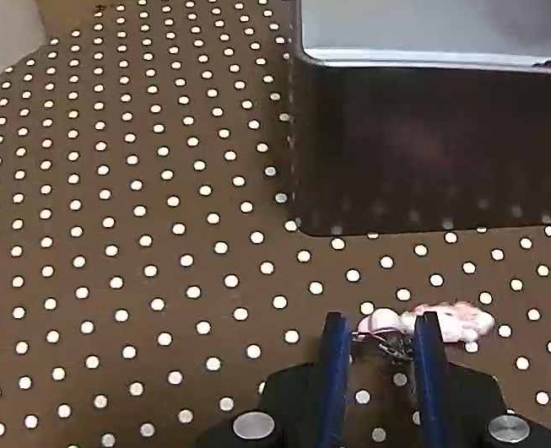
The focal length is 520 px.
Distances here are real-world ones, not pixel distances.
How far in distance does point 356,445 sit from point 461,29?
17.1cm

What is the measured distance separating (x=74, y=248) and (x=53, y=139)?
0.181 ft

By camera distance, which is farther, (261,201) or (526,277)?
(261,201)

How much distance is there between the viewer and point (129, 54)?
226 millimetres

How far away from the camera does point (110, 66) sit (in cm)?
22.1

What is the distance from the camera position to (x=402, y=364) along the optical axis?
141 millimetres

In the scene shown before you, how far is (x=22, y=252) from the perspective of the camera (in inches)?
6.62

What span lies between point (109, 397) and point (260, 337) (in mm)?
48

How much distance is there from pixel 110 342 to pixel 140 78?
0.117m

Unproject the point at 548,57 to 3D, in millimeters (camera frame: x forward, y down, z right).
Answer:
(211, -78, 126)

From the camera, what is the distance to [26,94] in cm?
21.6

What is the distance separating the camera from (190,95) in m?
0.207

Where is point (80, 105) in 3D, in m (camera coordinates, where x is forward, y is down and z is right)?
(0.208, -0.048, -0.084)

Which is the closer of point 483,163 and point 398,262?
point 483,163

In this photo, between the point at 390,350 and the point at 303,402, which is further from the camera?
the point at 390,350

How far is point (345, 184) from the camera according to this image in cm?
14.6

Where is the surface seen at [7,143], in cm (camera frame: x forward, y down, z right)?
(19.7, -3.1, -11.4)

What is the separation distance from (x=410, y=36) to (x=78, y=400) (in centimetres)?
18.7

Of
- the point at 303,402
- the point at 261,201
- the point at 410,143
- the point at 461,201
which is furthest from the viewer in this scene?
the point at 261,201

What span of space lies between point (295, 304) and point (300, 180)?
0.037m

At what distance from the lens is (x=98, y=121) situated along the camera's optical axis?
0.202 metres

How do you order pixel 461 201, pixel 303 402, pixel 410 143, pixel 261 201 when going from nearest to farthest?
1. pixel 303 402
2. pixel 410 143
3. pixel 461 201
4. pixel 261 201

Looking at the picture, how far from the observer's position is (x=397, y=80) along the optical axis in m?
0.113
